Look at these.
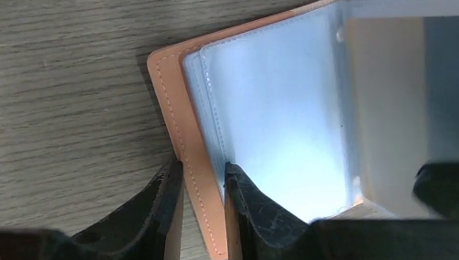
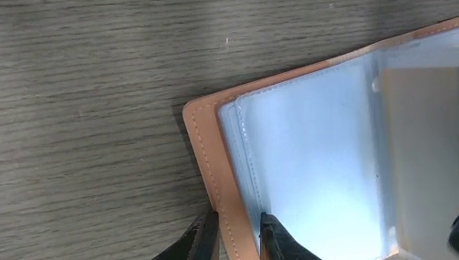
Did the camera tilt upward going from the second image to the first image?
no
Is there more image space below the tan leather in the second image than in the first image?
no
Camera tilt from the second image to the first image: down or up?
down
